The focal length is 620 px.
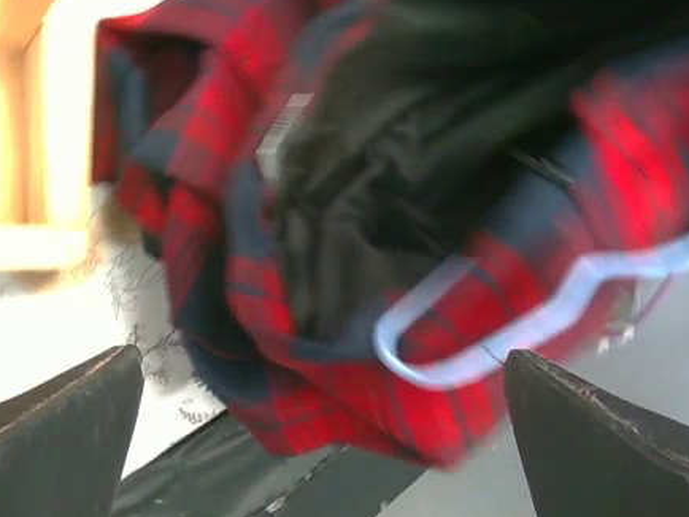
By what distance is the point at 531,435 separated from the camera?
13.3 centimetres

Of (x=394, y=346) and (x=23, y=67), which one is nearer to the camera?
(x=394, y=346)

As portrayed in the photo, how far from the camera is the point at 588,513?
0.103m

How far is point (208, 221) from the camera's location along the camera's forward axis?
24.5 centimetres

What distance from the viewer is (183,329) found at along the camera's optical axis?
9.51 inches

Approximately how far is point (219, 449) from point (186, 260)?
13.7 cm

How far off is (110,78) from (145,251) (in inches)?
3.26

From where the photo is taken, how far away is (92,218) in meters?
0.293

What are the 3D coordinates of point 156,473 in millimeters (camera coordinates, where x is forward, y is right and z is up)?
(311, -97, -110)

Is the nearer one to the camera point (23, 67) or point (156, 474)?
point (23, 67)

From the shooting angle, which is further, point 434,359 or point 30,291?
point 30,291

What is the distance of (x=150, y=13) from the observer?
28.8 cm

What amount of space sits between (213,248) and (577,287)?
0.134 m

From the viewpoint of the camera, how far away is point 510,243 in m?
0.202

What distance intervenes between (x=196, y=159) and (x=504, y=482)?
0.361 metres

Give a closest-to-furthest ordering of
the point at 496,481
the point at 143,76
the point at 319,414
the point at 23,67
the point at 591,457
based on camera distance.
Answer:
1. the point at 591,457
2. the point at 319,414
3. the point at 23,67
4. the point at 143,76
5. the point at 496,481

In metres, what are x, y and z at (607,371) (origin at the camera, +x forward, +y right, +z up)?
(0.555, 0.234, -0.101)

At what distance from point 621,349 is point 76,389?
0.550 m

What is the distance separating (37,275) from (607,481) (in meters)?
0.258

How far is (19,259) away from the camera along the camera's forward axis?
229mm

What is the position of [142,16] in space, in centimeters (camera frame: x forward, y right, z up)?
(28.9, -9.4, 11.2)

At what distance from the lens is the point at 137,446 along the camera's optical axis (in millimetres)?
304

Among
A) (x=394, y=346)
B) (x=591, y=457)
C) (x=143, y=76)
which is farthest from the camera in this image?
(x=143, y=76)
